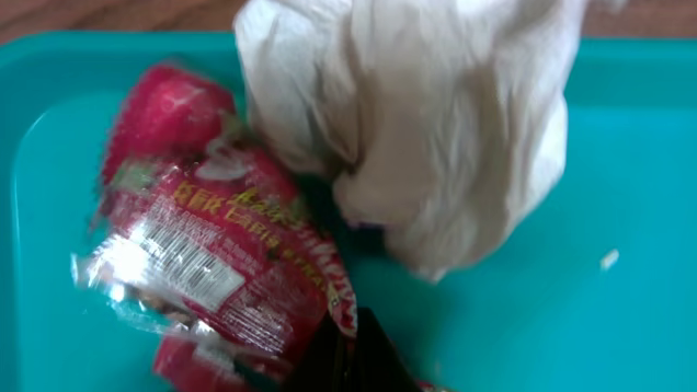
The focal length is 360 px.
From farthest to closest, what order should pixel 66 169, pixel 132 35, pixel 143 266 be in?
pixel 66 169 → pixel 132 35 → pixel 143 266

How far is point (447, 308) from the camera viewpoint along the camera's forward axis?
0.396 ft

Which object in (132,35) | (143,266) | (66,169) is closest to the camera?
(143,266)

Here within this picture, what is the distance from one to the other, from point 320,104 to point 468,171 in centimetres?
4.2

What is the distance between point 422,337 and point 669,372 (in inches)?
3.17

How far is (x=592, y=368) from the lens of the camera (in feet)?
0.384

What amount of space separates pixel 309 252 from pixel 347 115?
37mm

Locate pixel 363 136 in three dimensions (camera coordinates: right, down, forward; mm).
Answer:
(4, -15, 92)

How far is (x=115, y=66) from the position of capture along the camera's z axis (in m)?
0.117

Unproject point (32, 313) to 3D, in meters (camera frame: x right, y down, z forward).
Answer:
(-0.123, 0.046, 0.138)

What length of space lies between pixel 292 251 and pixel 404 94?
48mm

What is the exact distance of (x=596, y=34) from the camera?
0.114m

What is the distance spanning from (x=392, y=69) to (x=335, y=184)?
34 mm

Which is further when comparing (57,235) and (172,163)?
(57,235)

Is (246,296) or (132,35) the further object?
(132,35)

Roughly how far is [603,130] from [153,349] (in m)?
0.175

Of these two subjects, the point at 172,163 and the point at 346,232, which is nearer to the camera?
the point at 172,163

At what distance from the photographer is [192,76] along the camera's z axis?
105 millimetres

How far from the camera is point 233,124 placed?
0.101 m

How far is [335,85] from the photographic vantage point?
92 millimetres

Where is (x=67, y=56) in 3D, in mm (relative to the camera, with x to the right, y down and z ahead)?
(-90, -45, 114)

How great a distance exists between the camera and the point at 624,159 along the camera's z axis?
11.2 centimetres

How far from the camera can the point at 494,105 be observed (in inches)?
3.16
